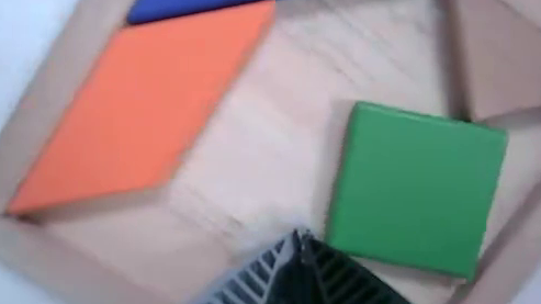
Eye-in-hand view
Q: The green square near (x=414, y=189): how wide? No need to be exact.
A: 4 cm.
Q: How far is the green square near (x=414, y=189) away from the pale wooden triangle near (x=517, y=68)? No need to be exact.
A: 4 cm.
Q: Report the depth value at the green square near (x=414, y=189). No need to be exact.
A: 12 cm.
